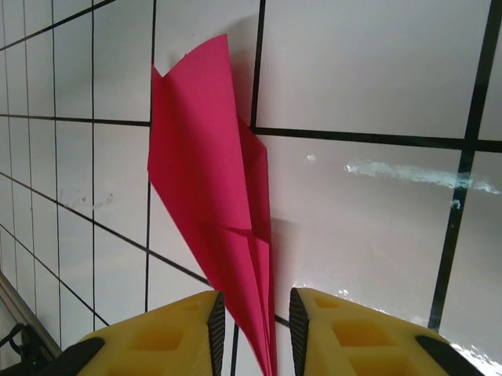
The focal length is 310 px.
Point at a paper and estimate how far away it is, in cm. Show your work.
Pixel: (206, 158)
Endpoints: (173, 67), (275, 359)
Apparent size = sqrt((275 - 173)^2 + (359 - 67)^2) = 309 px
Real size: about 17.7 cm
Depth = focal length * real size / apparent size = 310 * 17.7 / 309 = 17.8 cm
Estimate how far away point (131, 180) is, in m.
0.258
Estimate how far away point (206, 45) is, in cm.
16.3
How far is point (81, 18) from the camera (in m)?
0.294
